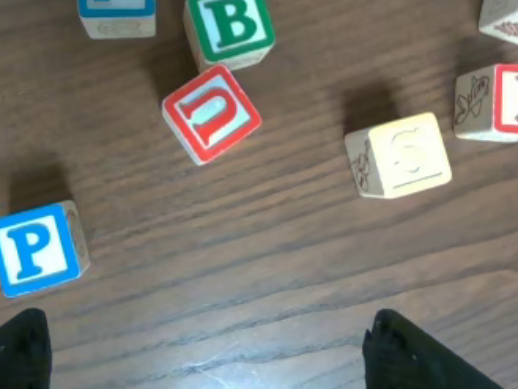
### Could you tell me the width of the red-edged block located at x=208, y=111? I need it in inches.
1.2 in

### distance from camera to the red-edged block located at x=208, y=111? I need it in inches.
8.0 in

